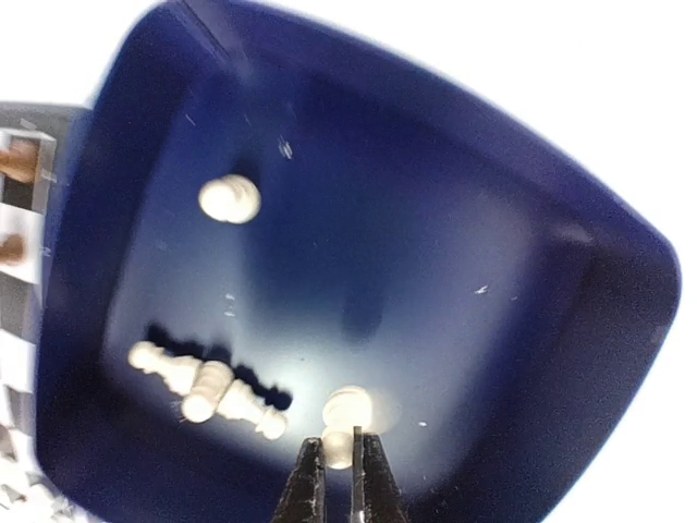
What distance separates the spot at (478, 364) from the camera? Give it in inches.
around 5.8 inches
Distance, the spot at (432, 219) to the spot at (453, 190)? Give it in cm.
around 1.4 centimeters
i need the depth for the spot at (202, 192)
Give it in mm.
around 136 millimeters
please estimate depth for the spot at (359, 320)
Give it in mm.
around 145 millimeters
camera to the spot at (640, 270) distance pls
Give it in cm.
around 10.8 centimeters
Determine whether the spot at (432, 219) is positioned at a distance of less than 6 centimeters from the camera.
no
